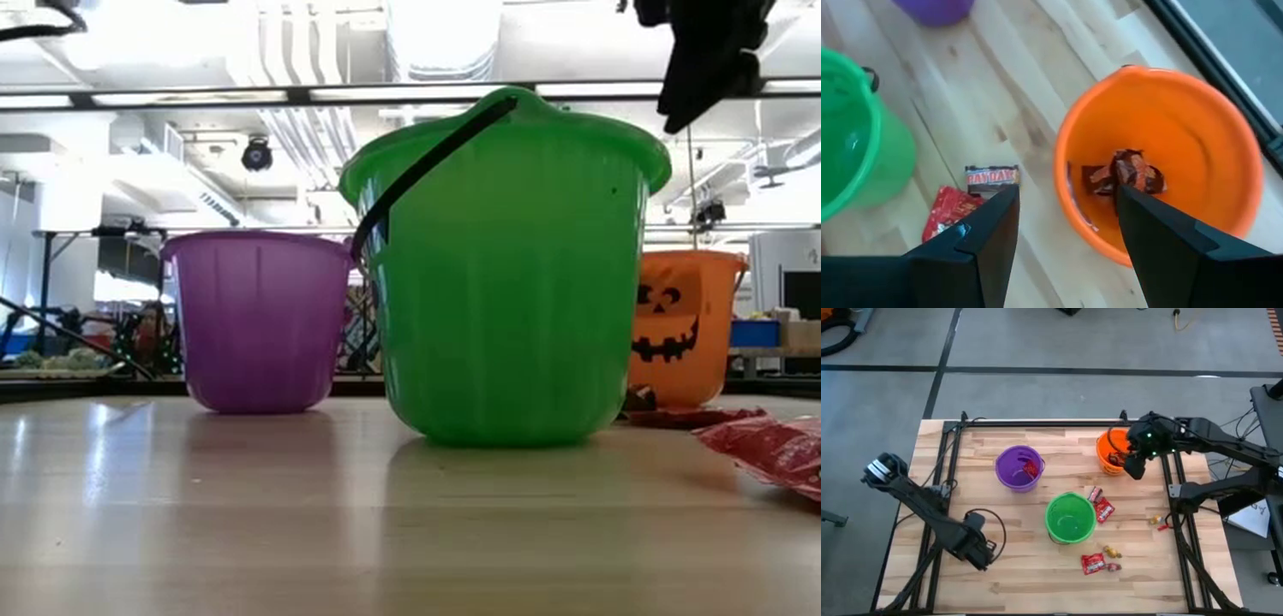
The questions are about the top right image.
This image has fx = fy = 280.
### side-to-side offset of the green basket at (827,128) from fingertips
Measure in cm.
28.4 cm to the left.

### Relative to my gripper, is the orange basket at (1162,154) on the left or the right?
Right.

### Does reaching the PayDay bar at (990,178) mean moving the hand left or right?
Left.

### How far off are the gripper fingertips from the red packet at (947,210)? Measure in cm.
27.9 cm.

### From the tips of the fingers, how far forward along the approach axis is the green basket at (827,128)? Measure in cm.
23.3 cm.

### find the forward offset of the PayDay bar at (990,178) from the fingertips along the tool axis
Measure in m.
0.209 m.

